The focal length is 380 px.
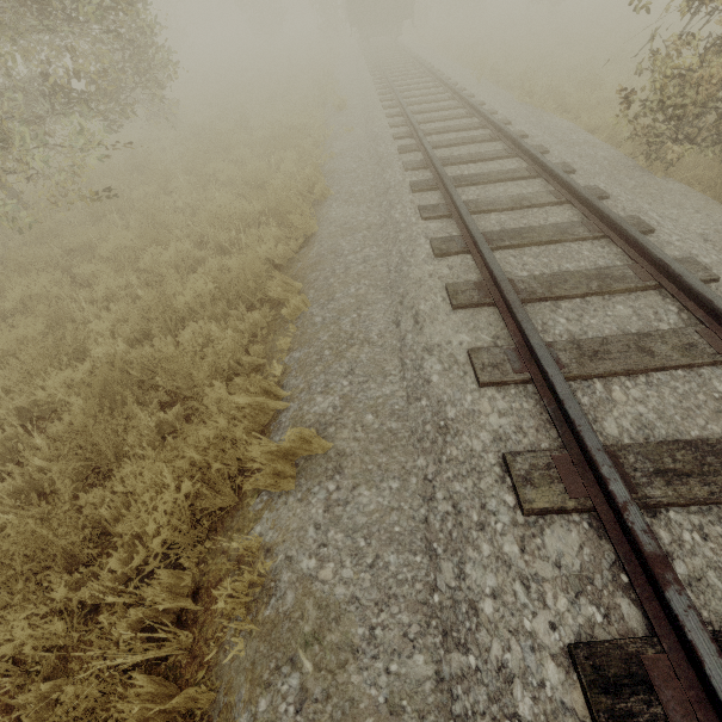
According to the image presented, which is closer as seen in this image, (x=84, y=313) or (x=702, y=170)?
(x=84, y=313)

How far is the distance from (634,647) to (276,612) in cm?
182

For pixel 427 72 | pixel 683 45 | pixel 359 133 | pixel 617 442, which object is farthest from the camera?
pixel 427 72

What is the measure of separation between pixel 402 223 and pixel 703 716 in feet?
16.8

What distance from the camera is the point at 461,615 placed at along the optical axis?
2013 mm

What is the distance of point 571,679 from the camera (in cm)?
171

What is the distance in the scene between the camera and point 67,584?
271 cm

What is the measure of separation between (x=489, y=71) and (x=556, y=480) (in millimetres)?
16024

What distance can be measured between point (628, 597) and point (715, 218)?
202 inches

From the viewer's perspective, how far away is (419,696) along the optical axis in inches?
72.5

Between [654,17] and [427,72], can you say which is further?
[654,17]

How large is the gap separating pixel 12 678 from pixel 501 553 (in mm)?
3191

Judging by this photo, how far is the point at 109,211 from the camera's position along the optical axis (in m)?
7.87

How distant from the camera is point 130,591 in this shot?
9.16ft

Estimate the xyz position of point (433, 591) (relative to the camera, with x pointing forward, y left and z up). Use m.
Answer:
(2.16, -0.41, -1.31)

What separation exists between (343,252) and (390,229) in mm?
779

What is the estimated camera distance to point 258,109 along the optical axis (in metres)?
15.5

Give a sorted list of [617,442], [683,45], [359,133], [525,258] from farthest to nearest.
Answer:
[359,133] → [683,45] → [525,258] → [617,442]

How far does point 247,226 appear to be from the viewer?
6.74m

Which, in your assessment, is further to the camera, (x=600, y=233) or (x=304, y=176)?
(x=304, y=176)

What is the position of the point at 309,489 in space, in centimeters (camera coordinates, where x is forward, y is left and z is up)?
(271, 37, -92)

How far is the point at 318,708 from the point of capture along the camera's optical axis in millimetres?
1852

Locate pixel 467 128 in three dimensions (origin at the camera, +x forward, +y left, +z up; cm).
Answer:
(817, -226, 495)
